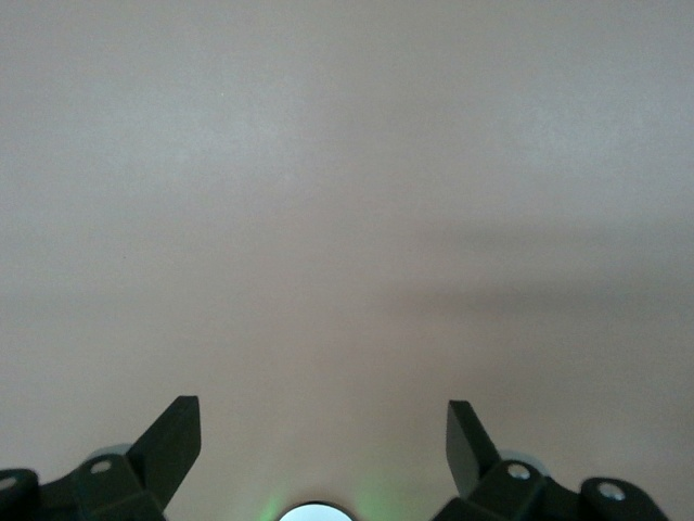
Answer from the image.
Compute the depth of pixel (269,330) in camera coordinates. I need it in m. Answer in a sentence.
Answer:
Looking through the camera, pixel (269,330) is about 0.626m away.
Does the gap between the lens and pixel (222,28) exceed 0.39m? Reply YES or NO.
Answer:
YES
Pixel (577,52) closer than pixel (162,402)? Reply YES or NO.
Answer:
YES
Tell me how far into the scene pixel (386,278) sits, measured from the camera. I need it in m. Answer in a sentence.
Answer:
Measured from the camera, pixel (386,278) is 0.607m away.
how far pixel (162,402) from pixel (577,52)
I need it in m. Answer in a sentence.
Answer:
The real-world distance between pixel (162,402) and pixel (577,52) is approximately 0.775m.
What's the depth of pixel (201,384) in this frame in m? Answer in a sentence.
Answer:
Pixel (201,384) has a depth from the camera of 0.646m.
